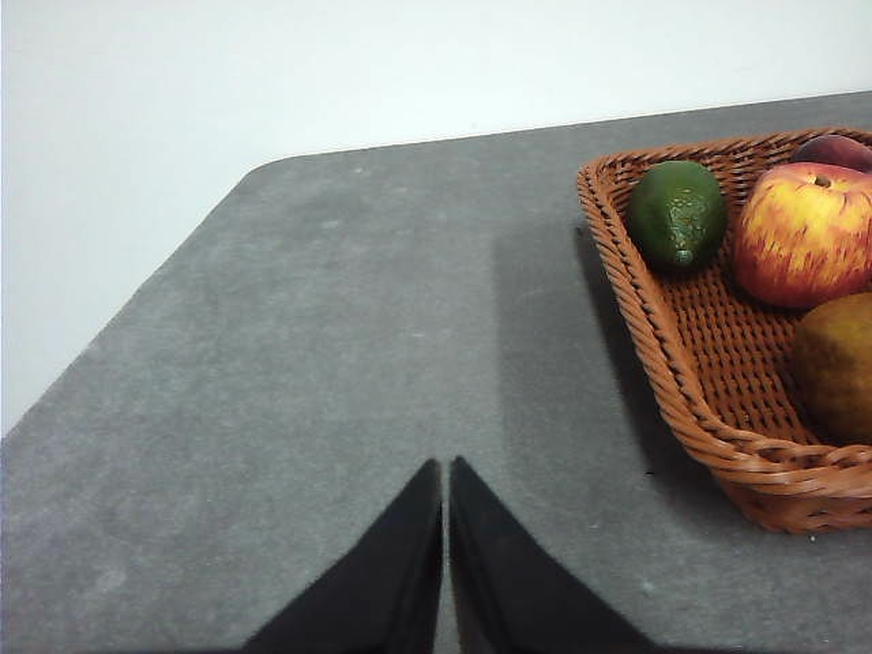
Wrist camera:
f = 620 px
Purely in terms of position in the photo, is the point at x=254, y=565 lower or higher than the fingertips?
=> lower
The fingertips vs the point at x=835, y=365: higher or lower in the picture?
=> lower
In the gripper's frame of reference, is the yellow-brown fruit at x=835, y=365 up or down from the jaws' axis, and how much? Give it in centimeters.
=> 2.7 down
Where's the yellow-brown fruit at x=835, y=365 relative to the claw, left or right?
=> right
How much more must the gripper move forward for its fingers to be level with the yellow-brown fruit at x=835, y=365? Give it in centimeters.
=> 11.5
